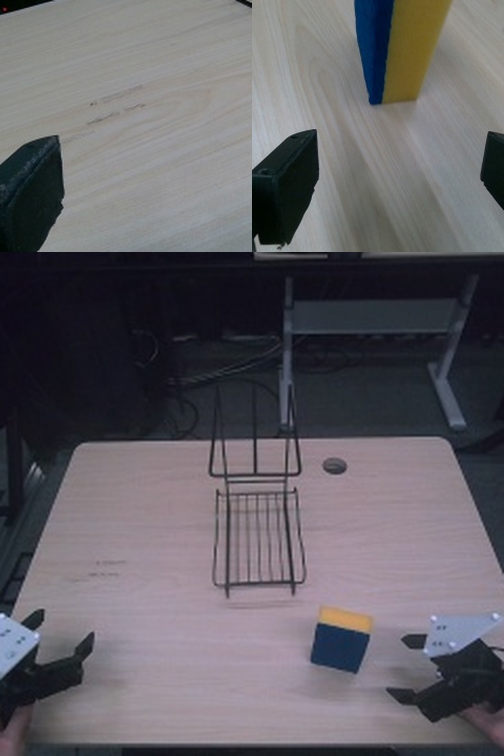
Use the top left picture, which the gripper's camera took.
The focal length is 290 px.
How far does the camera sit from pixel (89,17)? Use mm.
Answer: ~411 mm
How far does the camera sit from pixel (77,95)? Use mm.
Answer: ~284 mm
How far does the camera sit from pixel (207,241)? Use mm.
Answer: ~156 mm
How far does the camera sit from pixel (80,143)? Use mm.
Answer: ~234 mm
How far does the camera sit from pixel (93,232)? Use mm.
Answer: ~176 mm
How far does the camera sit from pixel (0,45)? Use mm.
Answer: ~401 mm
